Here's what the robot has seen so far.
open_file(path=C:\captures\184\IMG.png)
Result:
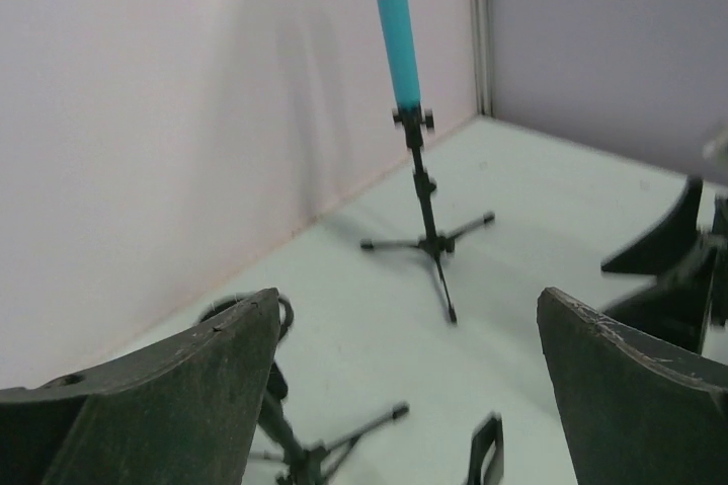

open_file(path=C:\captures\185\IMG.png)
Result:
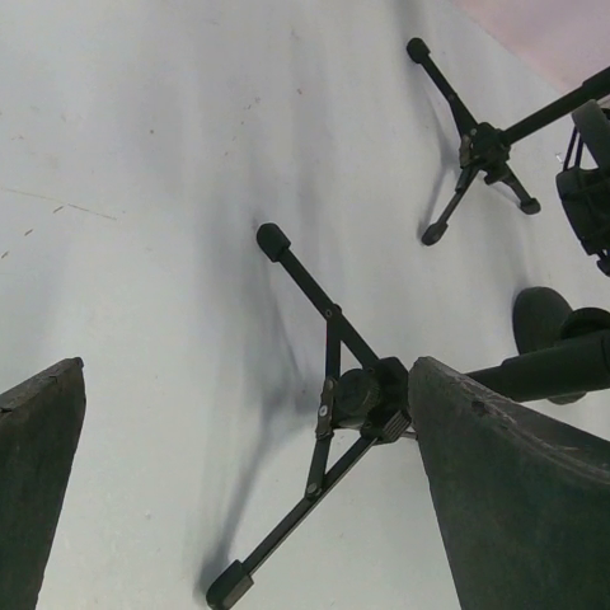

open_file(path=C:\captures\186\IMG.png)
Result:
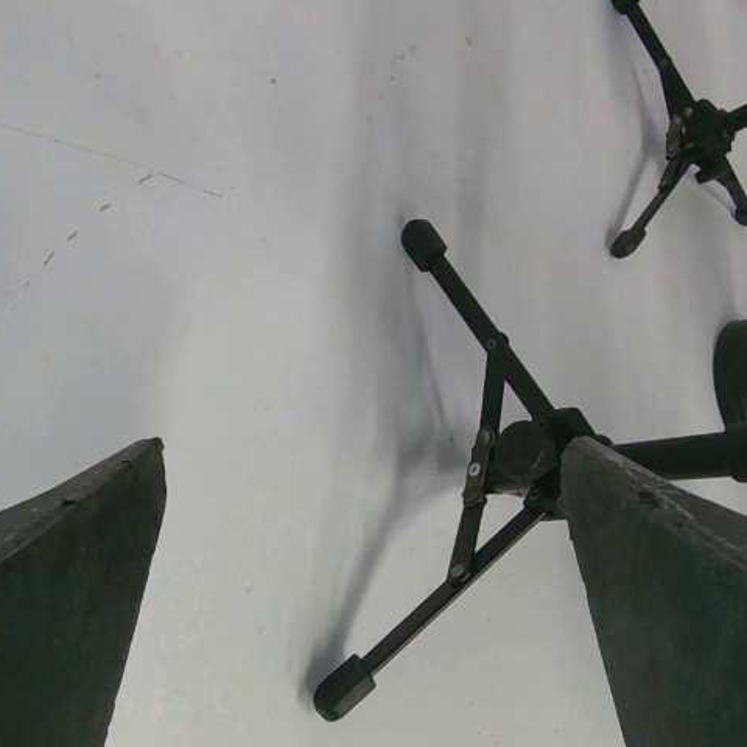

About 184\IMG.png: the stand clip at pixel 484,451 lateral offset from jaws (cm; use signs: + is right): 3.8
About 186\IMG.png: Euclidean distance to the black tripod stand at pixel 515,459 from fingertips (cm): 10.8
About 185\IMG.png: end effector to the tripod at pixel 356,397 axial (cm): 5.1
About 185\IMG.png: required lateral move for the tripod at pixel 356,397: right
